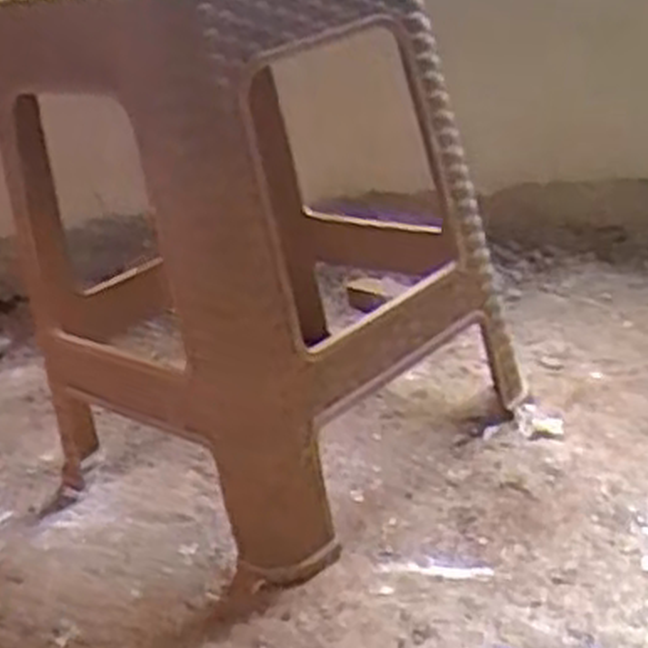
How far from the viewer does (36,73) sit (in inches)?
31.40

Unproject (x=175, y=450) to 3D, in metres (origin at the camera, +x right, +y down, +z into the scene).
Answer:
(-0.155, 0.133, 1.062)

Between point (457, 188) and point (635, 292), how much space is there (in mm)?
495

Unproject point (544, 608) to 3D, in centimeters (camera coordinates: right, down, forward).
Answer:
(16.8, 21.6, 75.9)

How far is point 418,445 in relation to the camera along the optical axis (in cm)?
100.8

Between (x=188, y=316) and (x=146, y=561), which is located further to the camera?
(x=146, y=561)

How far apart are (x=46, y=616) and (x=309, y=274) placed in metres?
0.51

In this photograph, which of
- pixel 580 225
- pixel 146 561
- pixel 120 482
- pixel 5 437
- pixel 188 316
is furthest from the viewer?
pixel 580 225

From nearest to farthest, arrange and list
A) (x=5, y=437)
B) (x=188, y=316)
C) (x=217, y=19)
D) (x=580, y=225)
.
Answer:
(x=217, y=19) < (x=188, y=316) < (x=5, y=437) < (x=580, y=225)

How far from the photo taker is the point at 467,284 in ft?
3.09

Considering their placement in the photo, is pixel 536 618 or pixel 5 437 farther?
pixel 5 437

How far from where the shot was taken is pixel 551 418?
970 millimetres

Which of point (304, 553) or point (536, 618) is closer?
point (536, 618)

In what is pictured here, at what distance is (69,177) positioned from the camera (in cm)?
137.8

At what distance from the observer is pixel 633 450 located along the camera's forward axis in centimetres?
92.7

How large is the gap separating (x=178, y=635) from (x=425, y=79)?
51.8 cm

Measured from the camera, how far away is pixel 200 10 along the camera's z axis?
0.69 metres

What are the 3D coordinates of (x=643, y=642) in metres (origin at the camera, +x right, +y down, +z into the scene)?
(0.228, 0.227, 0.710)

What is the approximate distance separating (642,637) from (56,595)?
0.48 meters

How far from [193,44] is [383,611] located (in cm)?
44.4

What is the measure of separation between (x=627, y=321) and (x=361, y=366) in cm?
50.2

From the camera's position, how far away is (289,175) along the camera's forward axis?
1.10m

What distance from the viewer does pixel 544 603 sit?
2.504ft
